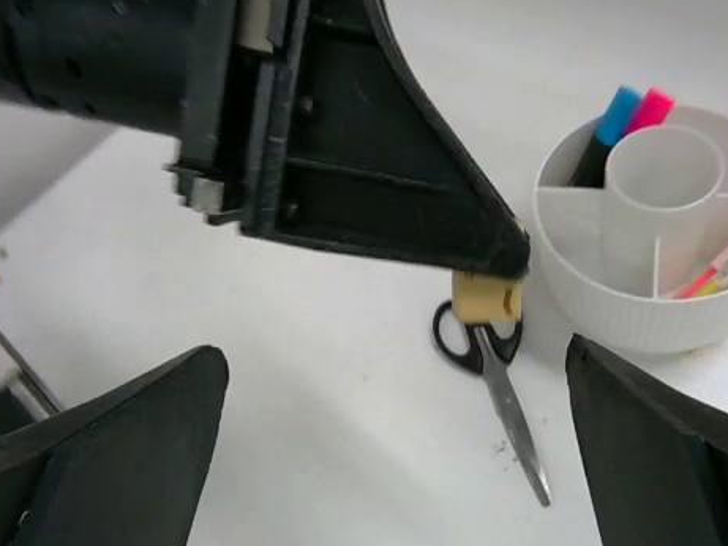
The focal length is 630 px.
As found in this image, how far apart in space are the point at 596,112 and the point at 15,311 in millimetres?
555

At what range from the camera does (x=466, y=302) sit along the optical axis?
0.664ft

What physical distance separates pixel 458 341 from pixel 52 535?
380mm

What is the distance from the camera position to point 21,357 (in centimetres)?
56.9

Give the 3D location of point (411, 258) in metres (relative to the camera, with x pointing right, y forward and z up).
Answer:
(0.015, 0.189, 0.005)

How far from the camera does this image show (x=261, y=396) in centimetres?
47.4

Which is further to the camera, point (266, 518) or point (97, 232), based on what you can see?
point (97, 232)

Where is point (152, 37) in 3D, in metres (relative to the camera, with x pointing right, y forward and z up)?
(-0.057, 0.174, 0.064)

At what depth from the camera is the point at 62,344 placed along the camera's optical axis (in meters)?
0.56

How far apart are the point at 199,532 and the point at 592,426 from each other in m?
0.38

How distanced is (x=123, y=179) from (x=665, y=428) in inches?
25.49

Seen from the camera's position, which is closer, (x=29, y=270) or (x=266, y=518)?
(x=266, y=518)

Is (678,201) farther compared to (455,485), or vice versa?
(455,485)

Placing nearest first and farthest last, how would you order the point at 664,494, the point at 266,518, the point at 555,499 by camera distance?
the point at 664,494
the point at 555,499
the point at 266,518

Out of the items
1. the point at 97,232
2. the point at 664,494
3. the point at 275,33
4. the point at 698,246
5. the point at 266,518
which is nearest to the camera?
the point at 664,494

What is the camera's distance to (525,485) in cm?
38.3

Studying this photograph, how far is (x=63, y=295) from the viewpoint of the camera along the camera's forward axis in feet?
1.95

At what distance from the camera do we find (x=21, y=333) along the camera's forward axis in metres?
0.58

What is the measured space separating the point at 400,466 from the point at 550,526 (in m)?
0.10

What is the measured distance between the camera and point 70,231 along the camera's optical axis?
2.091 ft

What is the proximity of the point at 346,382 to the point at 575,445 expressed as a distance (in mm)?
166

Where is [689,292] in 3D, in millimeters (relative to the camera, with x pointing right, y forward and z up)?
(193, 354, -12)

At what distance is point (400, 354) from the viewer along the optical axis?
1.498 feet
